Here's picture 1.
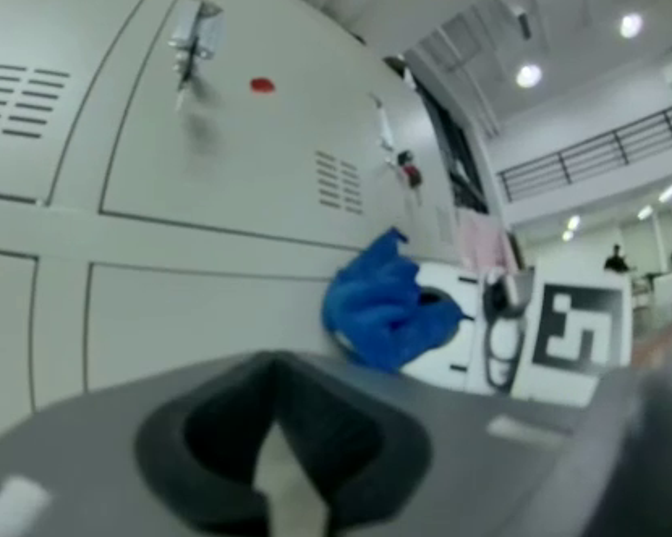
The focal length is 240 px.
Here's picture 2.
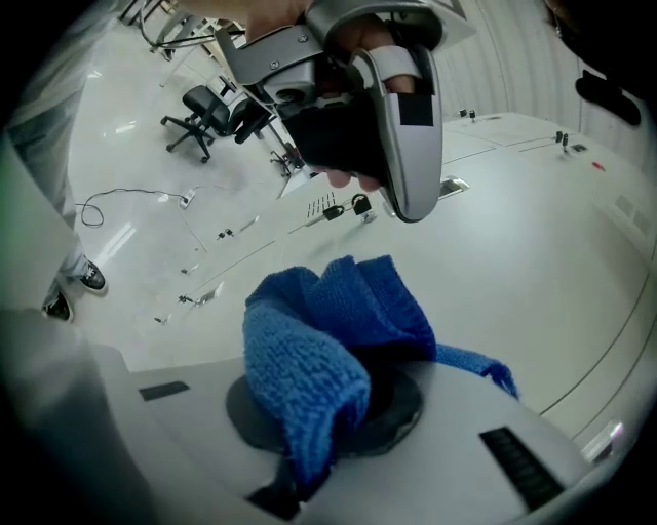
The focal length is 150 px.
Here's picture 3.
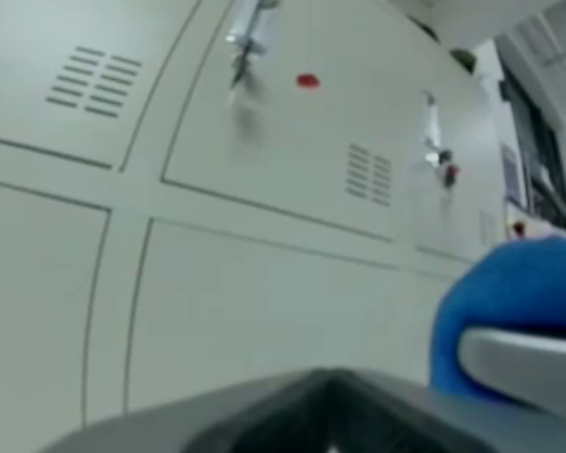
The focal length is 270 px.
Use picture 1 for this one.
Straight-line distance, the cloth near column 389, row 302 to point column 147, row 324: 15 cm.
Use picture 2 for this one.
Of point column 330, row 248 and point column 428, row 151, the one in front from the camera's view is point column 428, row 151.
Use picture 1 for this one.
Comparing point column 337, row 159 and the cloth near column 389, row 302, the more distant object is point column 337, row 159.
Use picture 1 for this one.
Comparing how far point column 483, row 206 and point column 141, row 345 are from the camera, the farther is point column 483, row 206.
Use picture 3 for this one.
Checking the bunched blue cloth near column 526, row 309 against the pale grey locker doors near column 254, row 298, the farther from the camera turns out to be the pale grey locker doors.
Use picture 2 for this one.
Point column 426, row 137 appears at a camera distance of 6 cm.
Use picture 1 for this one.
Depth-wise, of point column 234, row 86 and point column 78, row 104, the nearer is point column 78, row 104.
